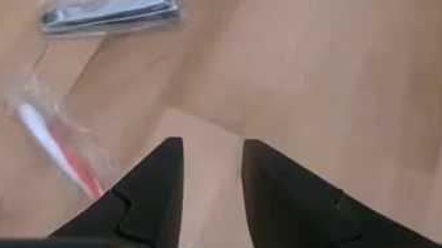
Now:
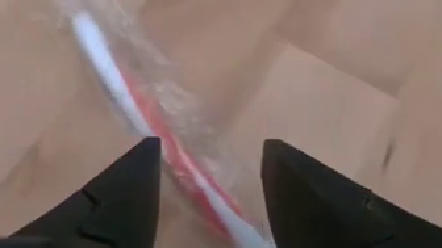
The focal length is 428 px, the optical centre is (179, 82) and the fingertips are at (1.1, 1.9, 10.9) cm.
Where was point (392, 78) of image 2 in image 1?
[240, 122]
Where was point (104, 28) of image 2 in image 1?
[41, 111]
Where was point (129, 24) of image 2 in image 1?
[59, 106]
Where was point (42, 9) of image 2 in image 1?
out of view
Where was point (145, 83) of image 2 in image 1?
[73, 147]
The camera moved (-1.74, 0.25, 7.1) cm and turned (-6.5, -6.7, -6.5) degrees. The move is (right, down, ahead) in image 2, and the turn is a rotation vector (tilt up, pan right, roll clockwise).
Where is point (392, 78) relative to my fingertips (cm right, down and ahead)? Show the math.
Same point in image 1: (240, 122)
Lens distortion: small
Without the rotation = (240, 122) rotated by (6.5, 6.7, 6.5) degrees = (289, 83)
Disparity in x = 289 − 392 = -103 px
Pixels from centre = 289 − 179 = 110 px
Depth = (focal length × move right − pixels from centre × move ahead) ÷ disparity = (428 × (-1.74) − 110 × 7.1) ÷ (-103) = (-744.72 − 781) ÷ (-103) = -1525.72 ÷ (-103) = 14.8 cm
Right of the camera = (x − centre x) × depth ÷ focal length = (392 − 179) × 14.8 ÷ 428 = 7.4 cm
Down from the camera = (y − centre y) × depth ÷ focal length = (78 − 82) × 14.8 ÷ 428 = -0.1 cm
From the fingertips = (right, down, depth) − fingertips = (7.4, -0.1, 14.8) − (1.1, 1.9, 10.9) = (6.3, -2.0, 3.9) cm
Between the fingers? no
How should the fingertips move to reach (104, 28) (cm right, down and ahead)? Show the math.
Same point in image 1: (41, 111)
Lens distortion: small
Without the rotation = (41, 111) rotated by (6.5, 6.7, 6.5) degrees = (95, 50)
Disparity in y = 50 − 28 = 22 px
Pixels from centre = 50 − 82 = -32 px
Depth = (focal length × move down − pixels from centre × move ahead) ÷ disparity = (428 × 0.25 − (-32) × 7.1) ÷ 22 = (107 − (-227.2)) ÷ 22 = 334.2 ÷ 22 = 15.2 cm
Right of the camera = (x − centre x) × depth ÷ focal length = (104 − 179) × 15.2 ÷ 428 = -2.7 cm
Down from the camera = (y − centre y) × depth ÷ focal length = (28 − 82) × 15.2 ÷ 428 = -1.9 cm
From the fingertips = (right, down, depth) − fingertips = (-2.7, -1.9, 15.2) − (1.1, 1.9, 10.9) = (-3.8, -3.8, 4.3) cm
Between the fingers? no
